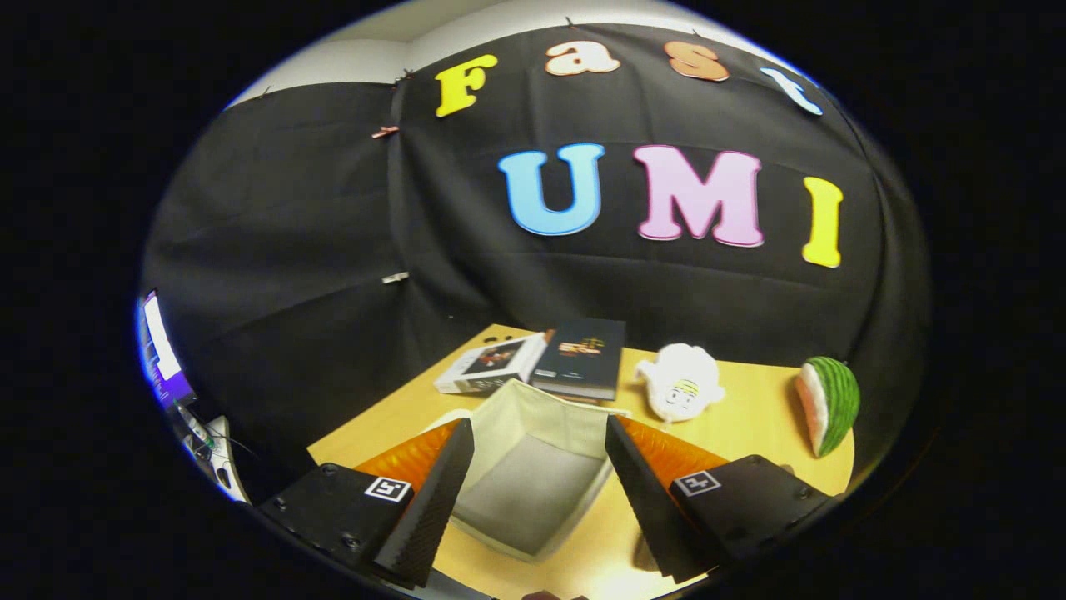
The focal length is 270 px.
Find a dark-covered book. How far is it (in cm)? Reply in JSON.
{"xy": [583, 357], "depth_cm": 52.9}
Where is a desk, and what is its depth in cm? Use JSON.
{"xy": [749, 425], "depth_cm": 38.9}
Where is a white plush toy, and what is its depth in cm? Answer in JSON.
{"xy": [681, 382], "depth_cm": 44.4}
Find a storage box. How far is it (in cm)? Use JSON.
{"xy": [533, 475], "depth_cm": 37.3}
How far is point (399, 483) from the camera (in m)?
0.066
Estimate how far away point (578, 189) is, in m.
0.708
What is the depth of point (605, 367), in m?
0.490
